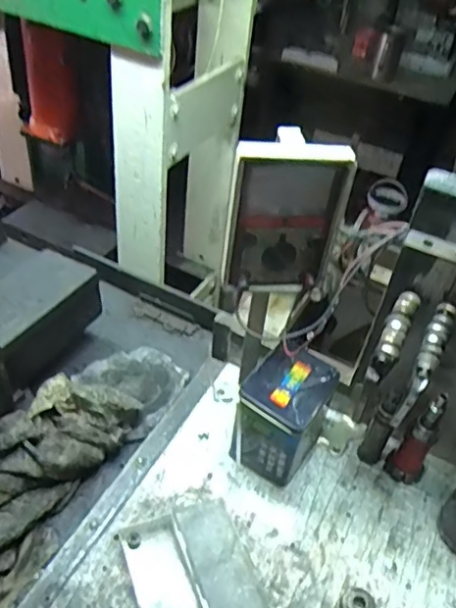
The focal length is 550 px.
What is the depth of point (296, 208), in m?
0.598
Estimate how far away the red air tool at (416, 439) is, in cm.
72.3
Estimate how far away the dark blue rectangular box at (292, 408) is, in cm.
74.6
